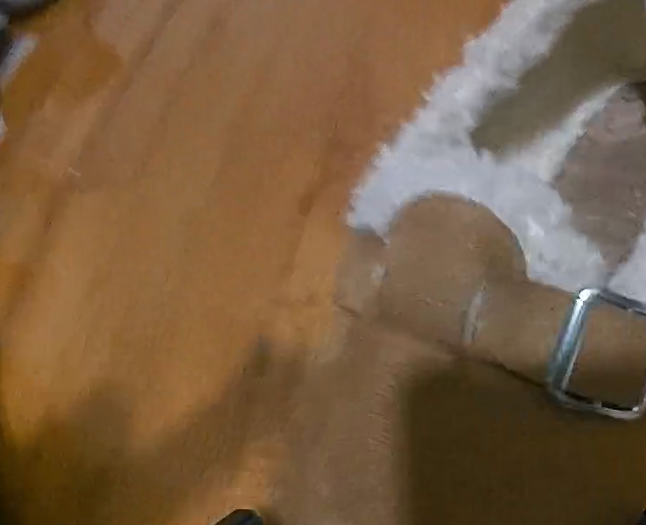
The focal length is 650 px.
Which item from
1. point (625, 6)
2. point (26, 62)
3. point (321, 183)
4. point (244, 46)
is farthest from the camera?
point (26, 62)

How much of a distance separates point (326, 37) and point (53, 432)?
26.1cm

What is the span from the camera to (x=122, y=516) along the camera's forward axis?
0.257 m

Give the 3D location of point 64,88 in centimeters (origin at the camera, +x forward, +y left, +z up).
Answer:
(52.0, 22.5, 15.3)

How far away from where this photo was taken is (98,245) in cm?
36.3

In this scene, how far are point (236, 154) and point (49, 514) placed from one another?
8.01 inches

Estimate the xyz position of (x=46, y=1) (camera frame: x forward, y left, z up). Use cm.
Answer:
(71.9, 35.3, 32.9)

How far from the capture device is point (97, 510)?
26.6cm

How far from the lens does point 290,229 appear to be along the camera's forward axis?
0.970 feet

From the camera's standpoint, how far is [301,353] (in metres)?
0.256

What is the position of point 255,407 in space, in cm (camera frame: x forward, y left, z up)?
(25.3, 2.7, -5.6)

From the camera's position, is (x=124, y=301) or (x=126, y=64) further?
(x=126, y=64)

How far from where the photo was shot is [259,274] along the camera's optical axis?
290 mm

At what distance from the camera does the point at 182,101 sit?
405mm

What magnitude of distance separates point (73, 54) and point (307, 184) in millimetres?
373

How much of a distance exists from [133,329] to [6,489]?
112 mm

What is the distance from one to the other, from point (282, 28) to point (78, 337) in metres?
0.221

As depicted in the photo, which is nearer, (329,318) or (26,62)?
(329,318)

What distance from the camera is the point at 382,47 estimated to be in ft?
1.120

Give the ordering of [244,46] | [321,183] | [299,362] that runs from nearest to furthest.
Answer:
[299,362]
[321,183]
[244,46]

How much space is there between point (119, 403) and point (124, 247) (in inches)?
3.72

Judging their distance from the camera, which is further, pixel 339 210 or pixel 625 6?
pixel 339 210

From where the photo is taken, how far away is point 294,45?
38.2 centimetres
